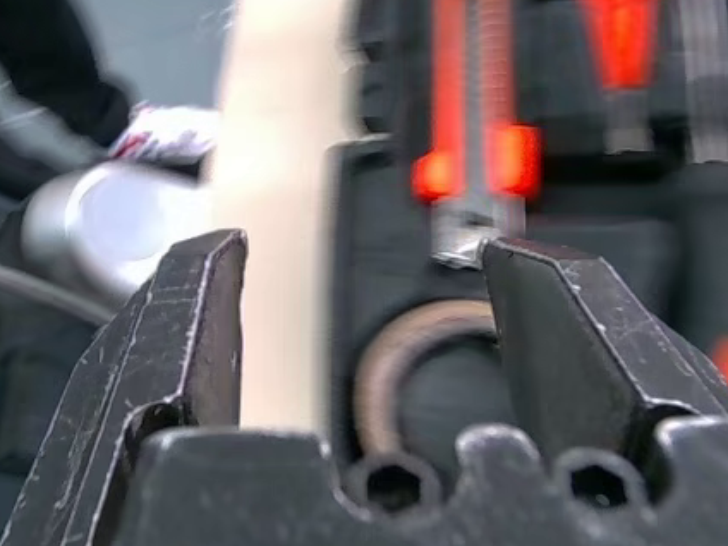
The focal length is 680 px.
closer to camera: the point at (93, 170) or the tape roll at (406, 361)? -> The tape roll at (406, 361)
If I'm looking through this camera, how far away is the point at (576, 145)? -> Approx. 186 millimeters
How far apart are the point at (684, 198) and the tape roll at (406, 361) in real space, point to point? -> Approx. 79 millimeters
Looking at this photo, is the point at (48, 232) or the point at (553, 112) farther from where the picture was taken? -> The point at (48, 232)
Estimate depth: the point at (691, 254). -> Approx. 165 millimeters
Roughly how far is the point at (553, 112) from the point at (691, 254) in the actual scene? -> Approx. 52 millimeters
